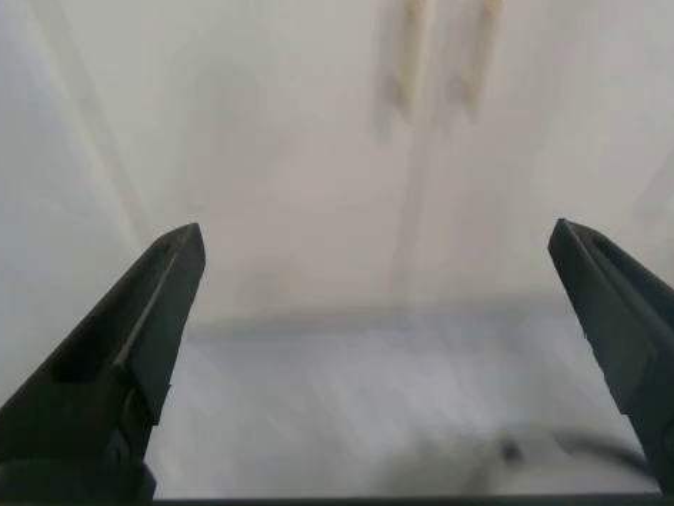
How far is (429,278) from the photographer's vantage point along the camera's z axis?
855 mm

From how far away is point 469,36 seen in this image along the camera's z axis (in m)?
0.526

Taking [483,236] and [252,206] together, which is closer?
[252,206]

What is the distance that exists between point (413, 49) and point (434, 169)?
0.185 meters

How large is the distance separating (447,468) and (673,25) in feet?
2.468

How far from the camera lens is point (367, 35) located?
0.510m

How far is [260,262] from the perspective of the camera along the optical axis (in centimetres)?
76.2

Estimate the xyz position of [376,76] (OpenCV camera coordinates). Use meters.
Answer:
(0.046, -0.208, 0.548)

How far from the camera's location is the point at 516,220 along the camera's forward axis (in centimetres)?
77.1

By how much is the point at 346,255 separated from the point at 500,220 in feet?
0.859

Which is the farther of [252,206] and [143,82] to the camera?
[252,206]

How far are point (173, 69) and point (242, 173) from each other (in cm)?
15.7

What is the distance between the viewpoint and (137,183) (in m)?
0.618

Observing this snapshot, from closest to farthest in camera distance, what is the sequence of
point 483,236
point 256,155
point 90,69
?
1. point 90,69
2. point 256,155
3. point 483,236

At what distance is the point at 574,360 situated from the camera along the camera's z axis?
3.211ft

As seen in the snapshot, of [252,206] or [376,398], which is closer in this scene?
[252,206]

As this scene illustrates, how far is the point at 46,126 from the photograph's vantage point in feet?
1.680

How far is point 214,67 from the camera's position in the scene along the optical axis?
517 millimetres

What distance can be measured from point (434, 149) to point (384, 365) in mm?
505

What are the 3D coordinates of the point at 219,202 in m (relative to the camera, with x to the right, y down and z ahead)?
(-0.165, -0.071, 0.657)

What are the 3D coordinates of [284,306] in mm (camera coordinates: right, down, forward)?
(-96, 99, 861)

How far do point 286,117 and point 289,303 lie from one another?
15.11 inches

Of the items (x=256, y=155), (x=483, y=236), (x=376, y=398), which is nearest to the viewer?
(x=256, y=155)
